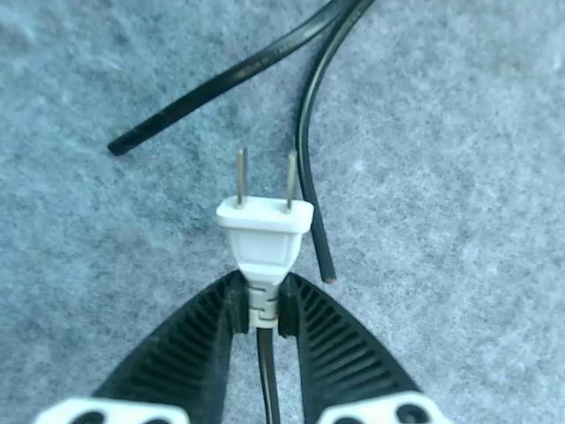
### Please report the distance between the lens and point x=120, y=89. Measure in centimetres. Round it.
13 cm

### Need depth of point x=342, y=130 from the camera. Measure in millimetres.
138 mm

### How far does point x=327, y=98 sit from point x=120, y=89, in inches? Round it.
3 in

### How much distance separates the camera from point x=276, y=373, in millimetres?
143 mm

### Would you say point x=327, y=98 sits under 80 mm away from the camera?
No

